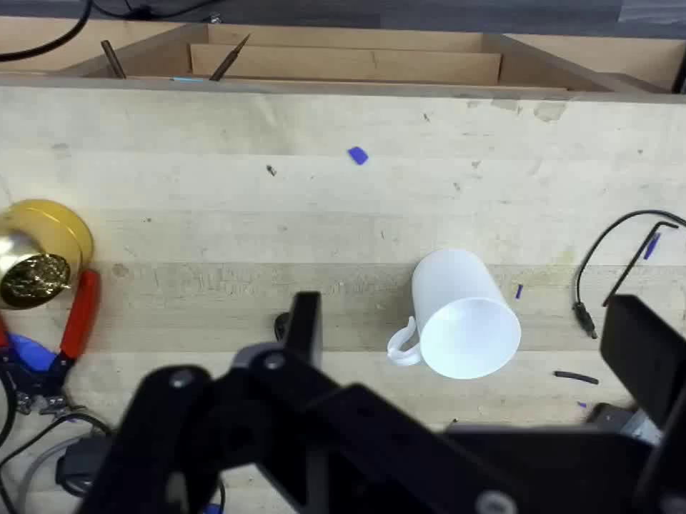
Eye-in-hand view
- distance camera the surface at x=344, y=39
- Approximately 113.0 cm.
- distance camera the surface at x=162, y=277
- Approximately 43.9 cm.
- distance camera the surface at x=448, y=231
- Approximately 42.1 cm.
